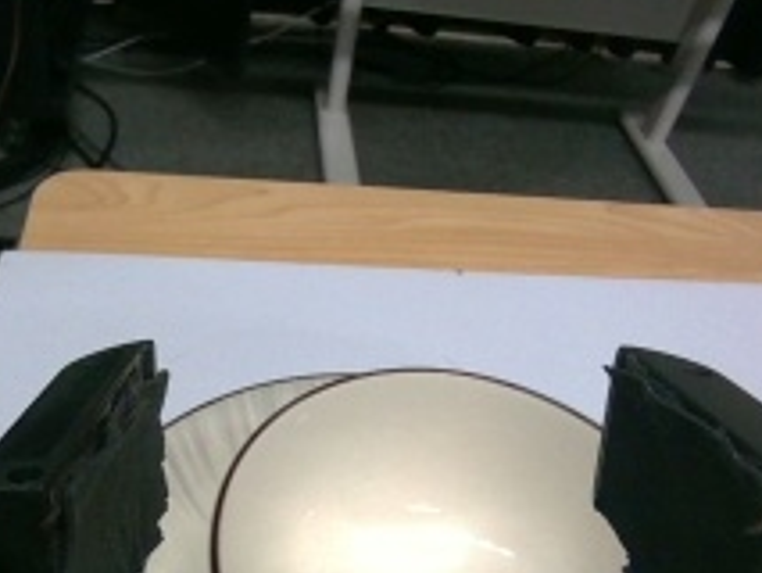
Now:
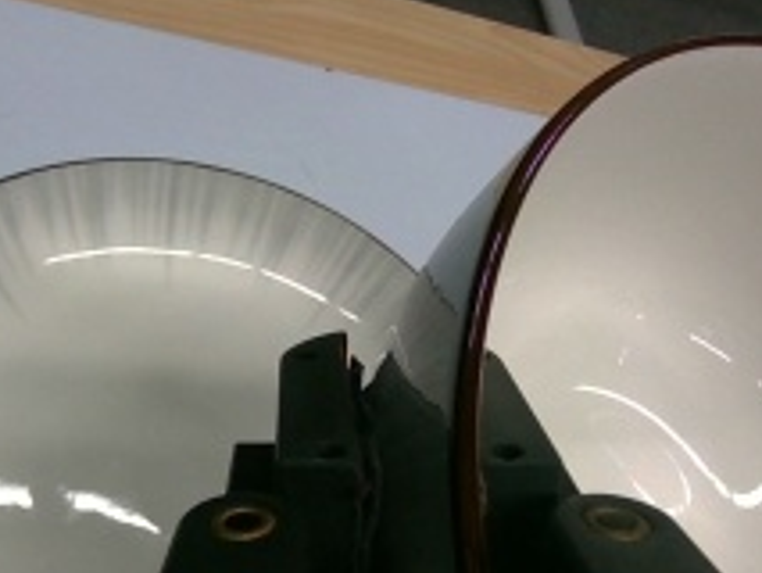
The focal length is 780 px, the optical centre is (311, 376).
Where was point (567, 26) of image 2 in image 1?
[682, 186]
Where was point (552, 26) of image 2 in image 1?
[667, 189]
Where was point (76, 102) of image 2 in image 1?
[242, 334]
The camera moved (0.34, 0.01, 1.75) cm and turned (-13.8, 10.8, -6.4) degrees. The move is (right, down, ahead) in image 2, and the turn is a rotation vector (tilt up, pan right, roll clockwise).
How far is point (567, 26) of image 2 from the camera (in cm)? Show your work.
In image 1: (682, 186)
Lens distortion: small
With the camera's turn undone = (682, 186) rotated by (13.8, -10.8, 6.4) degrees = (566, 30)
Parallax in y = 30 - 26 = 4 px, too small to triangulate
Estimated depth: about 160.9 cm
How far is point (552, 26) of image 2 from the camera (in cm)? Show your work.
In image 1: (667, 189)
Lens distortion: small
With the camera's turn undone = (667, 189) rotated by (13.8, -10.8, 6.4) degrees = (552, 30)
Parallax in y = 30 - 26 = 4 px, too small to triangulate
Estimated depth: about 160.2 cm
